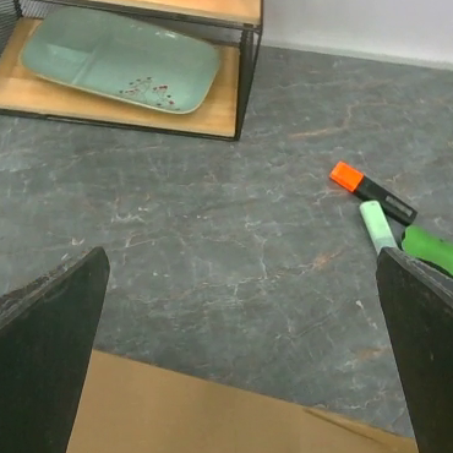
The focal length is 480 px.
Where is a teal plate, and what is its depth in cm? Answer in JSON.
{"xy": [97, 52], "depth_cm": 57.1}
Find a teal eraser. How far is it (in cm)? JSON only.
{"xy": [375, 219], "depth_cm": 51.4}
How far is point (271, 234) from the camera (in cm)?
50.3
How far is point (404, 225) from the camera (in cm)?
53.3
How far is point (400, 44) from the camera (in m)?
0.71
